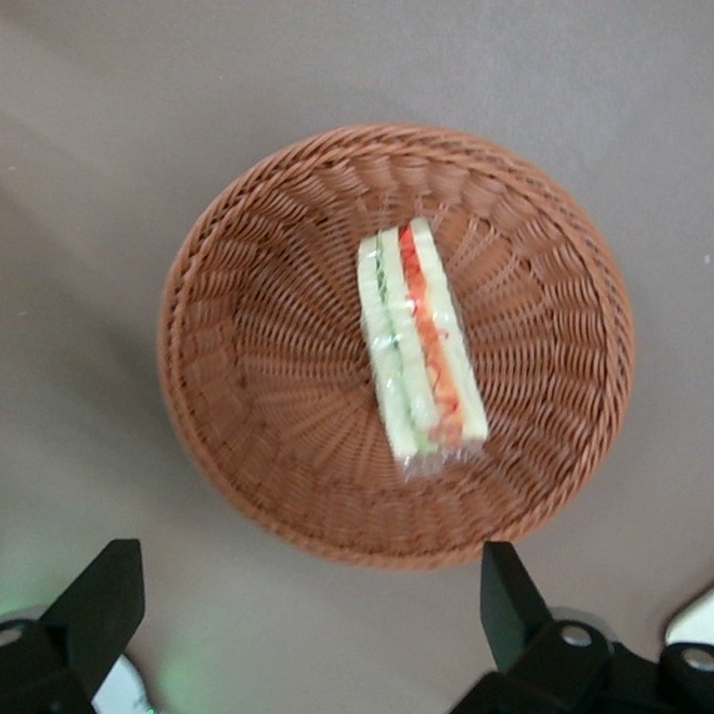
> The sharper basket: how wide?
28.8 centimetres.
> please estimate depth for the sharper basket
42.1 centimetres.
